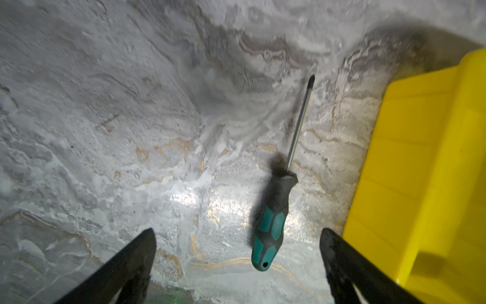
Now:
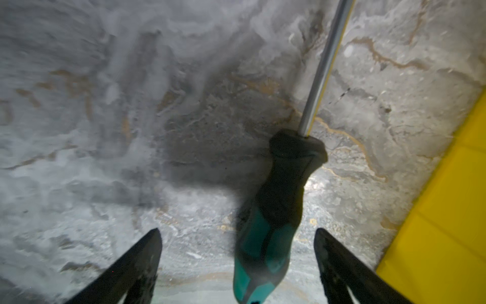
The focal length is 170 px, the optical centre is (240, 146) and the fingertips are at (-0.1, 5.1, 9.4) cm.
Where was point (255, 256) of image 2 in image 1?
[266, 231]
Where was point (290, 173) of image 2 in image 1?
[281, 188]
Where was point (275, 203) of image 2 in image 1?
[275, 202]
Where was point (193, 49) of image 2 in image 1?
[238, 131]
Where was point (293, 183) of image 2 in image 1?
[283, 193]
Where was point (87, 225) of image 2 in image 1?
[167, 221]
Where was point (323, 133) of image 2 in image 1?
[296, 170]
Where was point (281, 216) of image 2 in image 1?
[279, 209]
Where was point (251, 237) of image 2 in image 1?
[263, 221]
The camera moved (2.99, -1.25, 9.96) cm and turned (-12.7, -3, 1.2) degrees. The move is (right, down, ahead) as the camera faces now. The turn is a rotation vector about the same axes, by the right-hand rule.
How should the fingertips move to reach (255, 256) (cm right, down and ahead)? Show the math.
Same point in image 1: (266, 231)
Lens distortion: small
With the camera's turn undone = (266, 231) rotated by (12.7, 3, -1.2) degrees = (274, 188)
Parallax in y = 188 - 256 = -68 px
Pixels from centre = 188 - 146 = 42 px
Depth = (focal length * move down - pixels from centre * move ahead) / parallax = (170 * (-1.25) - 42 * 9.96) / (-68) = (-212.5 - 418.32) / (-68) = -630.82 / (-68) = 9.3 cm
Right of the camera ≈ 0.8 cm
Down from the camera ≈ 5.6 cm
Offset = (right, down, depth) - fingertips = (0.8, 5.6, 9.3) - (-0.1, 5.1, 9.4) = (0.9, 0.5, -0.1) cm
Would the fingertips close on that exact spot? yes
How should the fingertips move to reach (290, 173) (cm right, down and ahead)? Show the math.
Same point in image 1: (281, 188)
Lens distortion: small, but non-square pixels can throw off triangulation
Depth ≈ 8.0 cm
Right of the camera = (x - centre x) * depth / focal length = (290 - 240) * 8.0 / 170 = 2.4 cm
Down from the camera = (y - centre y) * depth / focal length = (173 - 146) * 8.0 / 170 = 1.3 cm
Offset = (right, down, depth) - fingertips = (2.4, 1.3, 8.0) - (-0.1, 5.1, 9.4) = (2.5, -3.8, -1.4) cm
Would the fingertips close on that exact spot? no
